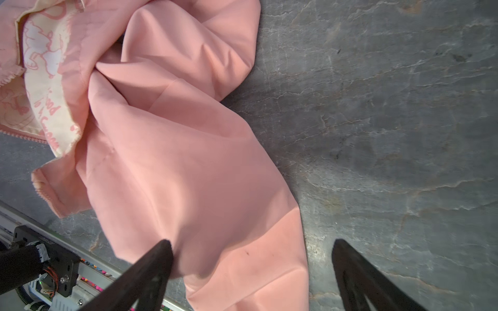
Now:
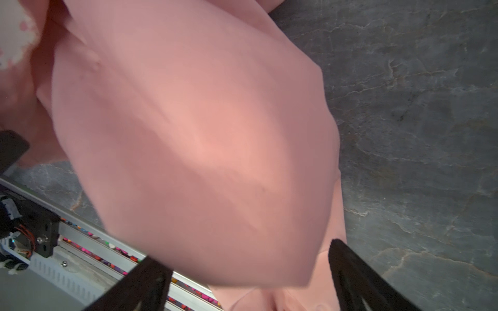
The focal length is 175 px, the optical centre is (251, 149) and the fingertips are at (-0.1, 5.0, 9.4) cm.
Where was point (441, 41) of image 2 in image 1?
[354, 99]
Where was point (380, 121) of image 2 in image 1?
[322, 160]
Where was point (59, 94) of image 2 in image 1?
[91, 172]
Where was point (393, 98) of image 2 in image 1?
[328, 142]
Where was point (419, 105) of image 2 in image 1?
[348, 146]
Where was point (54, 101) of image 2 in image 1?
[87, 175]
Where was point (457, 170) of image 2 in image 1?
[387, 195]
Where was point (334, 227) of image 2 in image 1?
[298, 252]
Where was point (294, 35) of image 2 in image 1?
[253, 102]
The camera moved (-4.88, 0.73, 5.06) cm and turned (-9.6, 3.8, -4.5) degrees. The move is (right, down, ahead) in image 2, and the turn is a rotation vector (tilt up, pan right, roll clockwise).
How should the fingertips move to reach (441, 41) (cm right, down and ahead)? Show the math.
In image 1: (354, 99)
Lens distortion: small
With the camera's turn undone = (354, 99) rotated by (9.6, -3.8, 4.5) degrees = (349, 76)
Disparity in x = 349 - 441 = -92 px
Pixels from centre = 349 - 251 = 98 px
Depth = (focal length × move right - pixels from centre × move ahead) / disparity = (175 × (-4.88) - 98 × 5.06) / (-92) = (-854 - 495.88) / (-92) = -1349.88 / (-92) = 14.7 cm
Right of the camera ≈ 16.0 cm
Down from the camera ≈ -8.6 cm
Offset = (right, down, depth) - fingertips = (16.0, -8.6, 14.7) - (-0.1, 5.0, 9.4) = (16.1, -13.6, 5.3) cm
Between the fingers? no
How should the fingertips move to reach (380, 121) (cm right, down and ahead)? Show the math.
In image 1: (322, 160)
Lens distortion: small
With the camera's turn undone = (322, 160) rotated by (9.6, -3.8, 4.5) degrees = (309, 136)
Disparity in x = 309 - 380 = -71 px
Pixels from centre = 309 - 251 = 58 px
Depth = (focal length × move right - pixels from centre × move ahead) / disparity = (175 × (-4.88) - 58 × 5.06) / (-71) = (-854 - 293.48) / (-71) = -1147.48 / (-71) = 16.2 cm
Right of the camera = (x - centre x) × depth / focal length = (380 - 251) × 16.2 / 175 = 11.9 cm
Down from the camera = (y - centre y) × depth / focal length = (121 - 149) × 16.2 / 175 = -2.6 cm
Offset = (right, down, depth) - fingertips = (11.9, -2.6, 16.2) - (-0.1, 5.0, 9.4) = (12.0, -7.6, 6.8) cm
Between the fingers? no
